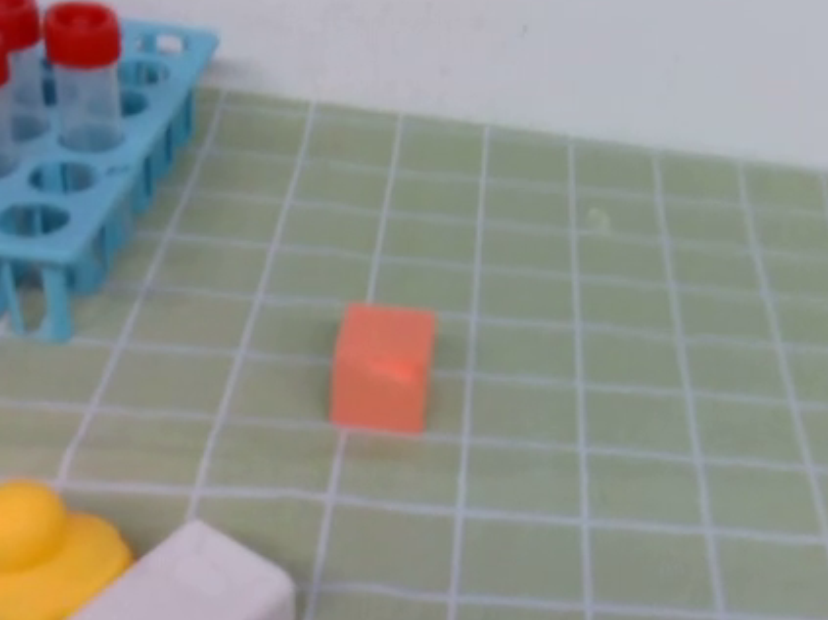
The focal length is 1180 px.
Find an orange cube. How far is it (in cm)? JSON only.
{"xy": [382, 366], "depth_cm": 46.7}
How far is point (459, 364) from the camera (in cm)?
52.7
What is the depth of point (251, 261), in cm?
56.5
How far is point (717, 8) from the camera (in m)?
0.66
